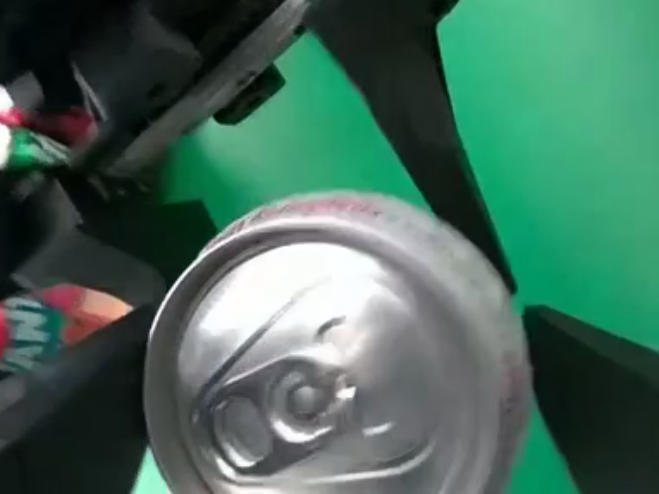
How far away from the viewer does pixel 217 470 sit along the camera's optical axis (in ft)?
0.277

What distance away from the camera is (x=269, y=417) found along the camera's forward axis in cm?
8.2

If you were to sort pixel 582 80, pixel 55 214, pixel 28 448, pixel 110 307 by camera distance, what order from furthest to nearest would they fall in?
pixel 110 307 > pixel 582 80 > pixel 55 214 > pixel 28 448

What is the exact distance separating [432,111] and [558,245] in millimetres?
250

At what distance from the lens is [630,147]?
0.332 m

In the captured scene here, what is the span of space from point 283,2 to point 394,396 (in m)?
0.084

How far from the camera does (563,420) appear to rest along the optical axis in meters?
0.096

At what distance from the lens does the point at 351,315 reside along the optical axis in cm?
8.0

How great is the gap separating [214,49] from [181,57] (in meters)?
0.010

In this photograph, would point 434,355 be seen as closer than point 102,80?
Yes

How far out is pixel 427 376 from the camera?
0.262 ft

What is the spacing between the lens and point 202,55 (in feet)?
0.402

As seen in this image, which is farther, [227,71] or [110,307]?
[110,307]

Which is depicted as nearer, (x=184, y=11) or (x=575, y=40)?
(x=184, y=11)

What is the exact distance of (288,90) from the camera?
508 millimetres

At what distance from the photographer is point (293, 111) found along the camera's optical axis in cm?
49.8

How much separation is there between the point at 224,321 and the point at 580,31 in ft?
1.219

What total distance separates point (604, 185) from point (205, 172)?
1.153ft

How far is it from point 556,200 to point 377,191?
127 millimetres

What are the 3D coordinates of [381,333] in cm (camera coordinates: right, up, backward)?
(0.7, -1.2, -8.0)

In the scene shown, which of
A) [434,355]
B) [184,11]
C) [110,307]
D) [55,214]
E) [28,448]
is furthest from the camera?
[110,307]

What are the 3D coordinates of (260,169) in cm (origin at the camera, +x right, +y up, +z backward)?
(-6.3, 7.0, -49.8)

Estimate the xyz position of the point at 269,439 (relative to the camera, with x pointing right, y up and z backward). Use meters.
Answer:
(-0.009, -0.028, -0.083)
